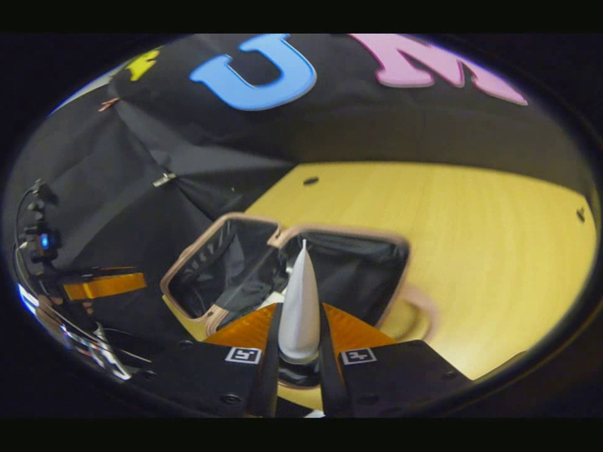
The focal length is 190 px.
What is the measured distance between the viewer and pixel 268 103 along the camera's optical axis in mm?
431

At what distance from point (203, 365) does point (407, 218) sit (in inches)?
17.14

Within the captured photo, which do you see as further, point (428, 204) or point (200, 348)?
point (428, 204)

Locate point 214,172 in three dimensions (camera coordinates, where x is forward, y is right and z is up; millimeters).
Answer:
(602, -306, 222)

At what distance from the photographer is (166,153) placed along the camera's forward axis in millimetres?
464

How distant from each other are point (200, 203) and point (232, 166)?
229 mm

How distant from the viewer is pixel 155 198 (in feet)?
1.891

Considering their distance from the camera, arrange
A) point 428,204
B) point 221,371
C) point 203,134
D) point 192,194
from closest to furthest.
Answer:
point 221,371 → point 428,204 → point 203,134 → point 192,194

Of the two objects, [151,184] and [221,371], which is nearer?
[221,371]

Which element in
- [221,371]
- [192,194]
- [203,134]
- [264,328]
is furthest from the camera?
[192,194]

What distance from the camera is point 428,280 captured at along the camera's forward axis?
25.8 cm

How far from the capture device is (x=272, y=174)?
0.673 m

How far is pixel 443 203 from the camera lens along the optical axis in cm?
33.2

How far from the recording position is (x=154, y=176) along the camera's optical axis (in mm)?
508

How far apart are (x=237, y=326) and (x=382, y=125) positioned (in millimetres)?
542

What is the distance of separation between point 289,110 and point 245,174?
30.8cm

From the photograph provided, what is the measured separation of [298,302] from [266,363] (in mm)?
52

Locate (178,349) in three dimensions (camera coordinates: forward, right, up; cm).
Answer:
(5.3, -5.7, -6.3)

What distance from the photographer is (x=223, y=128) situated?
47.3 cm

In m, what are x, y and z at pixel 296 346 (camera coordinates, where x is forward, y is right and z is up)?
(0.080, -0.002, -0.072)

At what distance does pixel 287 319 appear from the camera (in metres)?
0.099

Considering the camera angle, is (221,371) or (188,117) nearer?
(221,371)

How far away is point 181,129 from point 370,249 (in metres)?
0.645
